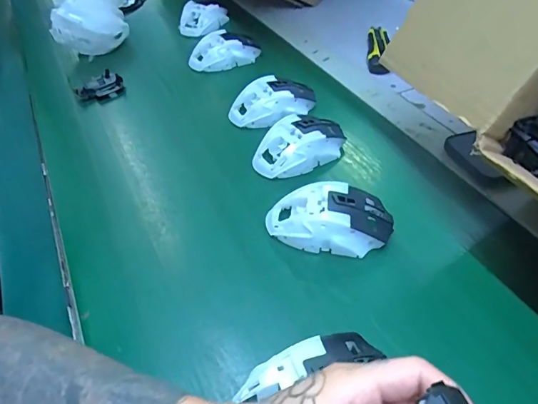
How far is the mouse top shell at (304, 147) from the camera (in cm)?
47.6
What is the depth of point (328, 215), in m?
0.38
